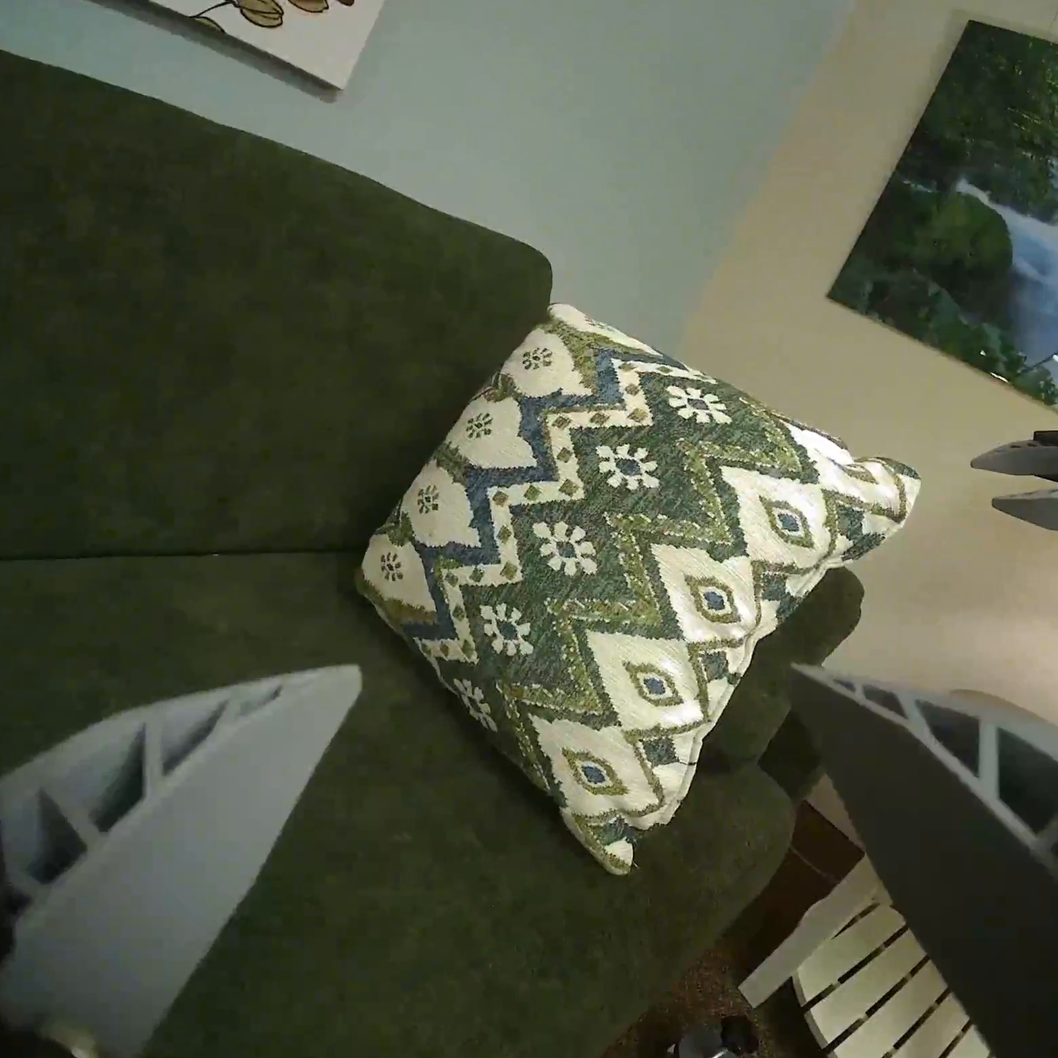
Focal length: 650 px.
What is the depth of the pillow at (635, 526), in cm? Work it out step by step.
Real size ~ 36.7 cm
Edges: (481, 724), (741, 392)
Size in pixels = sqrt((741 - 481)**2 + (724 - 392)**2) = 422 px
Distance = focal length * real size / size in pixels = 650 * 36.7 / 422 = 56.5 cm
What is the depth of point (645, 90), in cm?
131.7
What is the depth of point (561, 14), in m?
1.093
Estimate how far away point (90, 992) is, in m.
0.053
